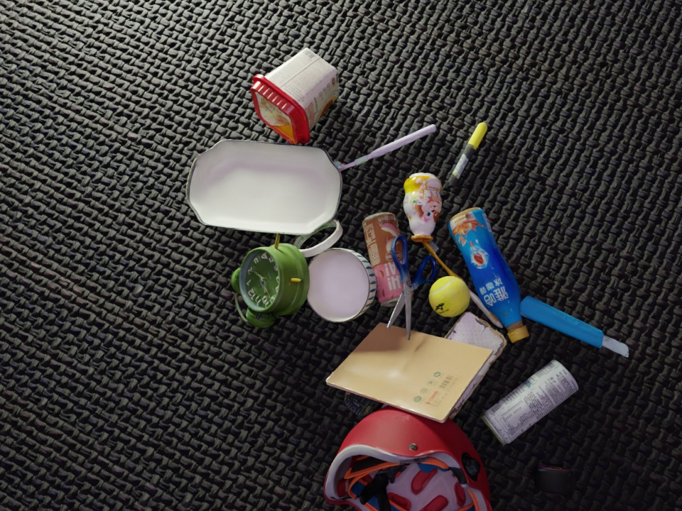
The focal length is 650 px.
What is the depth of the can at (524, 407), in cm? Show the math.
Endpoints: (491, 432), (569, 371)
Physical size ≈ 14.9 cm
Size in the image = √((569 - 491)² + (432 - 371)²) = 99 px
Depth = focal length × physical size / size in the image = 650 × 14.9 / 99 = 97.8 cm
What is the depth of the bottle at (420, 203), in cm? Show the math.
Endpoints: (422, 172), (422, 242)
Physical size ≈ 11.4 cm
Size in the image = 242 - 172 = 70 px
Depth = focal length × physical size / size in the image = 650 × 11.4 / 70 = 105.9 cm
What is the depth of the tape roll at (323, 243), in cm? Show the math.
Endpoints: (294, 246), (341, 224)
Physical size ≈ 8.4 cm
Size in the image = √((341 - 294)² + (246 - 224)²) = 52 px
Depth = focal length × physical size / size in the image = 650 × 8.4 / 52 = 105.0 cm
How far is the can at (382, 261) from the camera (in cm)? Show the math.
Endpoints: (373, 213), (392, 306)
Physical size ≈ 15.3 cm
Size in the image = √((392 - 373)² + (306 - 213)²) = 95 px
Depth = focal length × physical size / size in the image = 650 × 15.3 / 95 = 104.7 cm
